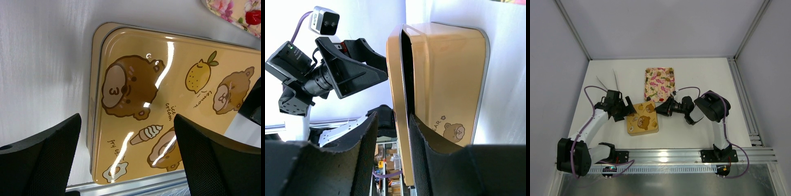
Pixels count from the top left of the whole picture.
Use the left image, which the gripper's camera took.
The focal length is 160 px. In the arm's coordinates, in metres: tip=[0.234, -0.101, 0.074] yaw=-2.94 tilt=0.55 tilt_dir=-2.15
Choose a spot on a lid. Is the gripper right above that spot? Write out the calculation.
Lid: at (163, 82)
Going straight down, the gripper lands at: (126, 117)
Offset right in the picture ≈ 0.033 m
Offset up in the picture ≈ 0.033 m
Picture right, in the arm's axes = (cos(yaw), sin(yaw)) = (cos(-2.94), sin(-2.94)) = (-0.980, -0.200)
Picture up, in the arm's axes = (-sin(yaw), cos(yaw)) = (0.200, -0.980)
Move = offset right × picture right + offset up × picture up = 0.033 × (-0.980, -0.200) + 0.033 × (0.200, -0.980) = (-0.026, -0.039) m
Goal = tip + move = (0.234, -0.101) + (-0.026, -0.039) = (0.208, -0.140) m
Distance to move = √((-0.026)² + (-0.039)²) = 0.047 m
Lined up (within 0.02 m)? 0.047 ≥ 0.02, so no
